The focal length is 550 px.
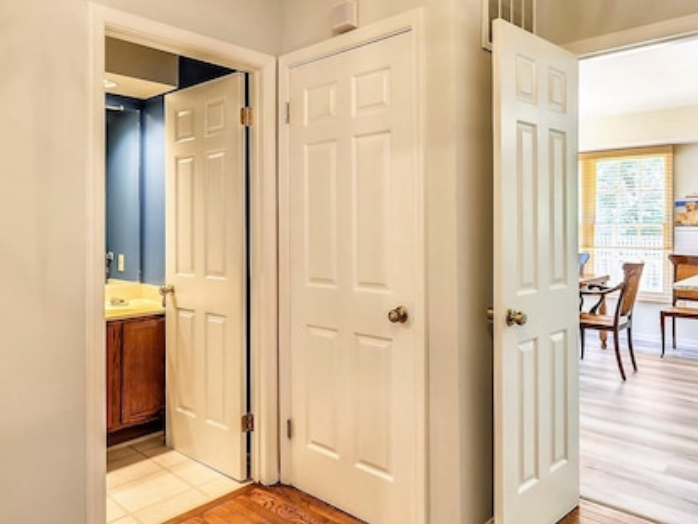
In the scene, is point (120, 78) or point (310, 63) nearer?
point (310, 63)

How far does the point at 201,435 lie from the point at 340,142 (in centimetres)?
181

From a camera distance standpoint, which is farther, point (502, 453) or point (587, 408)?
point (587, 408)

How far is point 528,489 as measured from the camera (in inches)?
88.5

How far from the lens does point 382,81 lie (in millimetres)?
2292

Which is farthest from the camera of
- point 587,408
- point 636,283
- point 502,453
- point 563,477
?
point 636,283

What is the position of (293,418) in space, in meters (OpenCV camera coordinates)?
(-0.26, 0.76, 2.83)

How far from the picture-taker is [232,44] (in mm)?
2599

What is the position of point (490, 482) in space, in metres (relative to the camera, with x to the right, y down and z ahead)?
(0.60, 0.91, 2.33)

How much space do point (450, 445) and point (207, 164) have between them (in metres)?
1.89

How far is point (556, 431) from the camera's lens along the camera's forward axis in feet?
7.89

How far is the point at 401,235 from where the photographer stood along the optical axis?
2267mm

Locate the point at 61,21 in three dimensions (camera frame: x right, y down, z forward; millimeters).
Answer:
(-1055, -897, 2112)

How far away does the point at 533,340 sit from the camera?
2.23 meters

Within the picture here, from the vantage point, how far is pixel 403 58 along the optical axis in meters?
2.21

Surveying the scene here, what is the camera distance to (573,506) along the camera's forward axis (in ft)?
8.36

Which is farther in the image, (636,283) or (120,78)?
(636,283)

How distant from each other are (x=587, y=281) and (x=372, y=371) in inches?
147

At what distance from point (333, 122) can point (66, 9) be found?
1096mm

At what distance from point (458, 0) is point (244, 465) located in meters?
2.43

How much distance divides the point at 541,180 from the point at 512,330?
647 mm

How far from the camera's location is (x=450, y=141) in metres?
2.09

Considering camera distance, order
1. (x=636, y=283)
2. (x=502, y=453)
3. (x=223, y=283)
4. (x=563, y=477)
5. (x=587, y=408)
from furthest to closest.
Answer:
(x=636, y=283)
(x=587, y=408)
(x=223, y=283)
(x=563, y=477)
(x=502, y=453)
